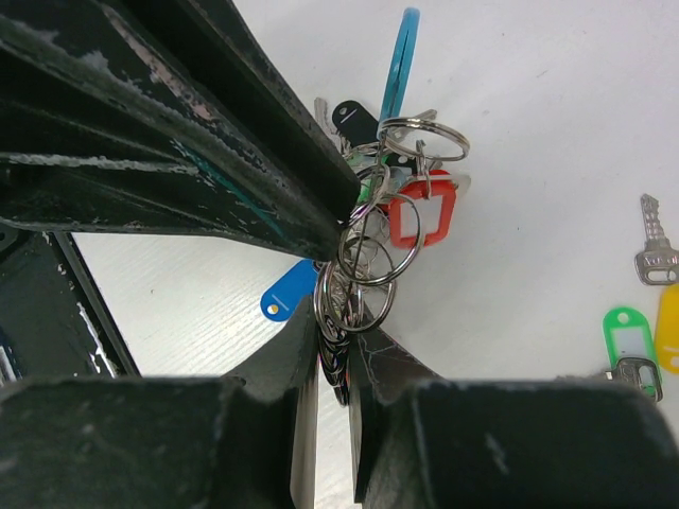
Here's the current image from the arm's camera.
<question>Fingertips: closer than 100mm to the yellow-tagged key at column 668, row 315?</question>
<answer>no</answer>
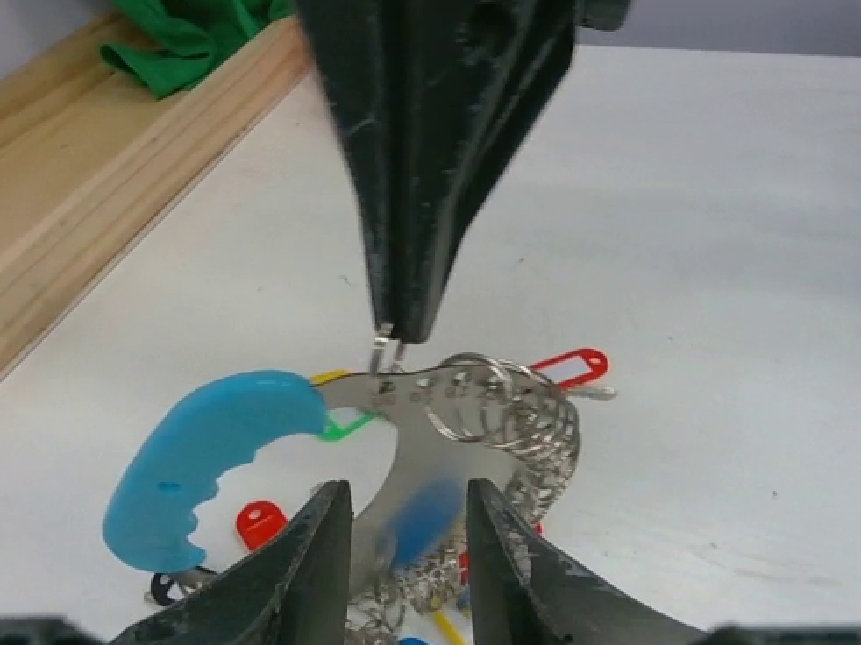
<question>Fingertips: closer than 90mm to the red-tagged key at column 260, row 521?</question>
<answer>no</answer>
